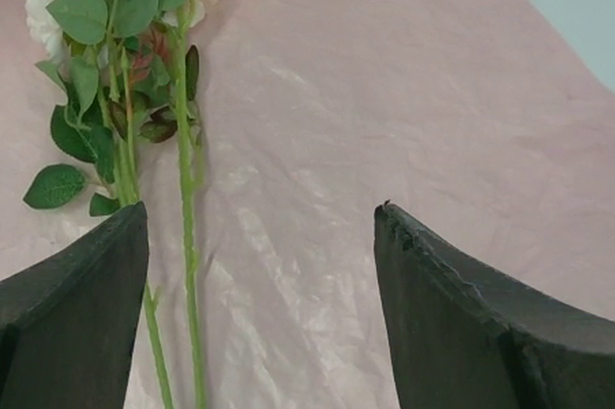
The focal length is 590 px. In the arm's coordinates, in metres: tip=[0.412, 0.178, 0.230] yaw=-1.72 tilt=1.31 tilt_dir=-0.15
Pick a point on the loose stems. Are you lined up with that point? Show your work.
Loose stems: pixel (186, 214)
Where the gripper would land, going straight down: (256, 328)
Offset right in the image: about -0.044 m
Offset up in the image: about 0.064 m
Image right, in the arm's axes = (cos(yaw), sin(yaw)) = (cos(-1.72), sin(-1.72)) = (-0.149, -0.989)
Image up, in the arm's axes = (-sin(yaw), cos(yaw)) = (0.989, -0.149)
Move = offset right * image right + offset up * image up = -0.044 * (-0.149, -0.989) + 0.064 * (0.989, -0.149) = (0.070, 0.034) m
New position = tip + move = (0.412, 0.178) + (0.070, 0.034) = (0.482, 0.212) m
Length of the move = sqrt(0.070^2 + 0.034^2) = 0.078 m
Lined up (within 0.02 m)? 0.078 >= 0.02, so no
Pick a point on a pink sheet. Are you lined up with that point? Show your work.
Pink sheet: pixel (483, 108)
Where the gripper would land, going straight down: (256, 328)
Offset right in the image: about 0.152 m
Offset up in the image: about 0.144 m
Image right, in the arm's axes = (cos(yaw), sin(yaw)) = (cos(-1.72), sin(-1.72)) = (-0.149, -0.989)
Image up, in the arm's axes = (-sin(yaw), cos(yaw)) = (0.989, -0.149)
Move = offset right * image right + offset up * image up = 0.152 * (-0.149, -0.989) + 0.144 * (0.989, -0.149) = (0.120, -0.172) m
New position = tip + move = (0.412, 0.178) + (0.120, -0.172) = (0.532, 0.006) m
Length of the move = sqrt(0.120^2 + (-0.172)^2) = 0.210 m
Lined up (within 0.02 m)? 0.210 >= 0.02, so no
